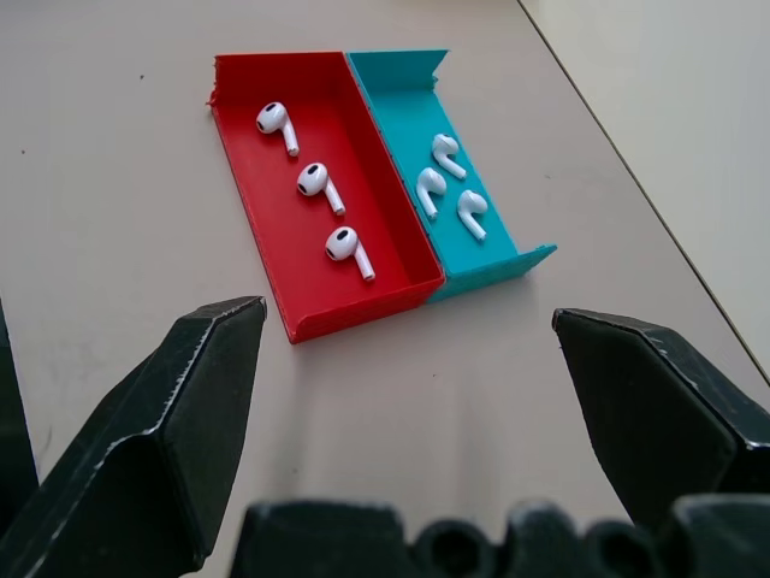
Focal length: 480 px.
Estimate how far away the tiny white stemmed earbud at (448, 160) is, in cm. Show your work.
Actual size ~ 2.6 cm
Edge pixels: (441, 134), (453, 176)
Size in pixels = sqrt((453 - 441)**2 + (176 - 134)**2) = 44 px
Distance = focal length * actual size / size in pixels = 480 * 2.6 / 44 = 28.4 cm
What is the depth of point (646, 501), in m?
0.073
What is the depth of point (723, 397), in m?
0.062
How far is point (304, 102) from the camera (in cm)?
28.1
